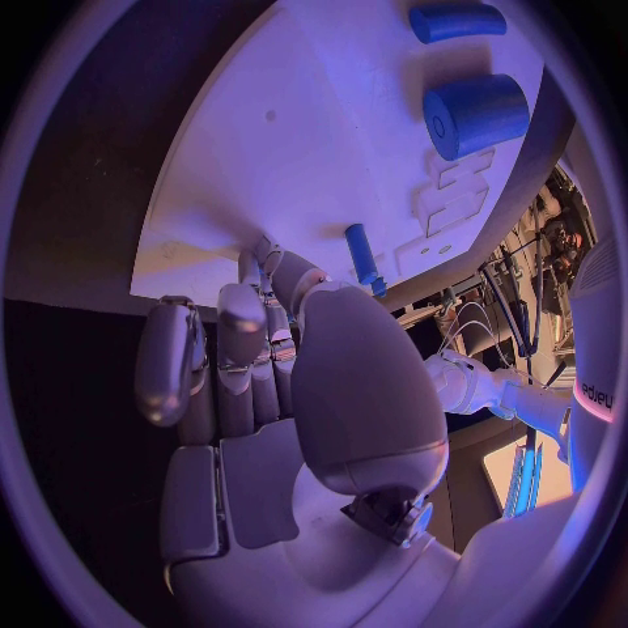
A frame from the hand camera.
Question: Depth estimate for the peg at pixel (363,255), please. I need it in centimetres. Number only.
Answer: 12.6

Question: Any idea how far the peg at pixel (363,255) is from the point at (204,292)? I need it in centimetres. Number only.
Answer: 17.7

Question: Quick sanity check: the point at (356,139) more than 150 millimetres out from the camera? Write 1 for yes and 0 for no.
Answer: 0

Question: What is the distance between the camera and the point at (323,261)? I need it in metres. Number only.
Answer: 0.187

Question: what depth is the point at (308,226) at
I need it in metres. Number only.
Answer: 0.136

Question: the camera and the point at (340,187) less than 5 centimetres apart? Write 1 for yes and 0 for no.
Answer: 0

